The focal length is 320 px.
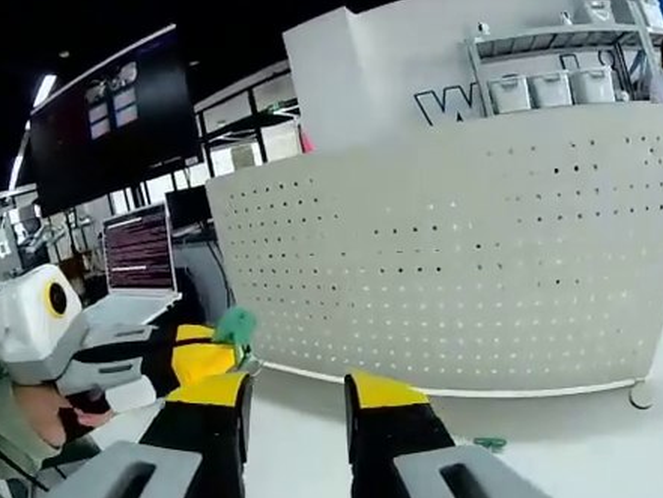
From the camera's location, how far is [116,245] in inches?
31.51

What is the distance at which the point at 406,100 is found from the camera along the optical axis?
256.3 centimetres

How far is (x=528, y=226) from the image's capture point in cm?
31.0

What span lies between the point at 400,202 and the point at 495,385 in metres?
0.30

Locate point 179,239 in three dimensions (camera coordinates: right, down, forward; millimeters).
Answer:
(-1462, -73, 2837)

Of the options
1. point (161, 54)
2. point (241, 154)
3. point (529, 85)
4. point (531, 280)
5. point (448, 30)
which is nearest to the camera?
point (531, 280)

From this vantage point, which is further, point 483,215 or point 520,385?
point 520,385

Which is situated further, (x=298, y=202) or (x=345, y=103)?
(x=345, y=103)

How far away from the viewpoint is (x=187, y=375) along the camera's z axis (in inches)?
6.61

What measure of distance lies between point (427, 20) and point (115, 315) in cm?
303.6

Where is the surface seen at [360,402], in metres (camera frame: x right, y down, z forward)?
(0.010, 0.049, 0.093)

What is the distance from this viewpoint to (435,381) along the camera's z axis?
1.401ft

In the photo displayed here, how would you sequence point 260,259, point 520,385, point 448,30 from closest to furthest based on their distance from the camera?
1. point 520,385
2. point 260,259
3. point 448,30

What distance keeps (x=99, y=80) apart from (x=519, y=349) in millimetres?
1006

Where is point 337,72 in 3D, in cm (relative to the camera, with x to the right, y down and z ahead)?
(9.2, -156.7, 255.0)

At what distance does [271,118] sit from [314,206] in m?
3.85

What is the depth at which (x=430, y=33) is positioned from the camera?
2.24 metres

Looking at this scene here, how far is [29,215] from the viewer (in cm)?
337.7

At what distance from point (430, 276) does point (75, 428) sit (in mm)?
399

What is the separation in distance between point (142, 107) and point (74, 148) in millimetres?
255

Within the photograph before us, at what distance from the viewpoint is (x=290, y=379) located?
21.26 inches

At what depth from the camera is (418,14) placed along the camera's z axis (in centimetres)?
221.3
